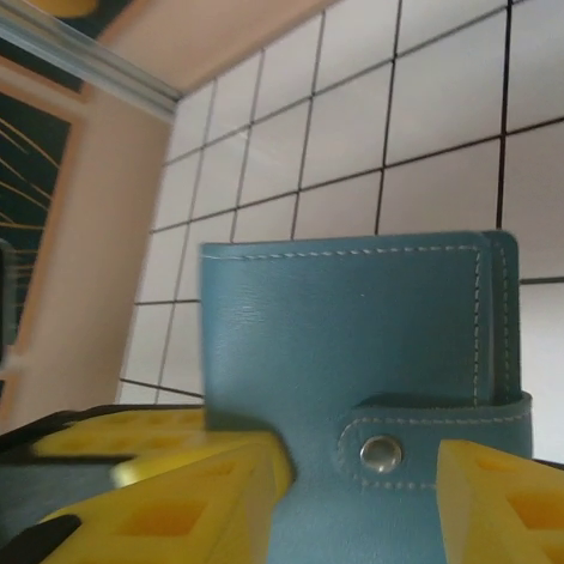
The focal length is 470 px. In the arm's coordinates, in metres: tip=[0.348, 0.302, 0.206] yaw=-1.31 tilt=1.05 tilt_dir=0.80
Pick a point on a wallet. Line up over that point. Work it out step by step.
Wallet: at (370, 350)
Spot straight below the gripper: (416, 467)
Offset right in the image ~ -0.003 m
Offset up in the image ~ 0.026 m
Image right, in the arm's axes = (cos(yaw), sin(yaw)) = (cos(-1.31), sin(-1.31)) = (0.258, -0.966)
Image up, in the arm's axes = (-sin(yaw), cos(yaw)) = (0.966, 0.258)
Move = offset right * image right + offset up * image up = -0.003 * (0.258, -0.966) + 0.026 * (0.966, 0.258) = (0.024, 0.010) m
New position = tip + move = (0.348, 0.302) + (0.024, 0.010) = (0.372, 0.312) m
Distance to move = sqrt(0.024**2 + 0.010**2) = 0.026 m
Lined up to begin with (within 0.02 m)? 0.026 >= 0.02, so no
